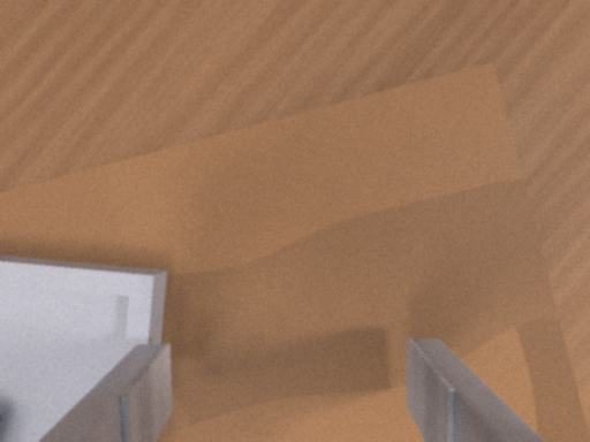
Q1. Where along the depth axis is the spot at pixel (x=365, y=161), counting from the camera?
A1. 5.3 in

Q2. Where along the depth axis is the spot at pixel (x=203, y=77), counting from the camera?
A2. 5.4 in

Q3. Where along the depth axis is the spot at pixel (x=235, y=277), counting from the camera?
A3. 5.3 in

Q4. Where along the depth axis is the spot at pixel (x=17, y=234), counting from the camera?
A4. 5.4 in

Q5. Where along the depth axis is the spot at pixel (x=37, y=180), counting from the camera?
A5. 5.4 in

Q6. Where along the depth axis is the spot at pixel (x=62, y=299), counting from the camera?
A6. 5.3 in

